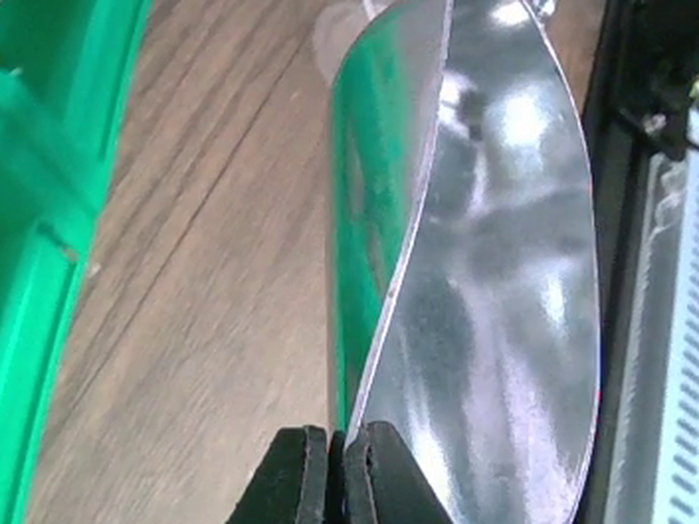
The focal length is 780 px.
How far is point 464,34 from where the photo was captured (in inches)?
5.78

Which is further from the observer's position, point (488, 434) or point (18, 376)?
point (18, 376)

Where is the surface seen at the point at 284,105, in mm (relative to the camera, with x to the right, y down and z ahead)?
(-31, -74, 360)

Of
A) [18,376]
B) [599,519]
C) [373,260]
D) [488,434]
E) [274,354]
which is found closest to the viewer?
[373,260]

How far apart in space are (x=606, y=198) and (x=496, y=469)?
370 millimetres

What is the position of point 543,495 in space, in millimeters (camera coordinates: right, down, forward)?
(32, 39, 134)

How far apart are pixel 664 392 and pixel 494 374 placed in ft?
1.11

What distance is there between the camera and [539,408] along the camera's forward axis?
141 mm

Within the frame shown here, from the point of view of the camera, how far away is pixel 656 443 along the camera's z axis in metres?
0.42

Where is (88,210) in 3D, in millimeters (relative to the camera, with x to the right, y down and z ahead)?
(-85, -17, 251)

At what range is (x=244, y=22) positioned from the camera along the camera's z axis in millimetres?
363

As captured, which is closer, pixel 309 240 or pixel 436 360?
pixel 436 360

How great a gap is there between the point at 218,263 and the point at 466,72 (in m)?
0.19

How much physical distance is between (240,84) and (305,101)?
0.04 meters

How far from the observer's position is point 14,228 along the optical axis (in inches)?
9.43

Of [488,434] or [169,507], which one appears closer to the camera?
[488,434]

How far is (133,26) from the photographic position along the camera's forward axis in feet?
0.93

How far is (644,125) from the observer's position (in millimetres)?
502

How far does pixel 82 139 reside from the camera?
252 millimetres

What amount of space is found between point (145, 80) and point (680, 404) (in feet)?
1.10

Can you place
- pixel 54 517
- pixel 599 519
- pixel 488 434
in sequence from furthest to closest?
pixel 599 519, pixel 54 517, pixel 488 434

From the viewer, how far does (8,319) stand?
8.77 inches
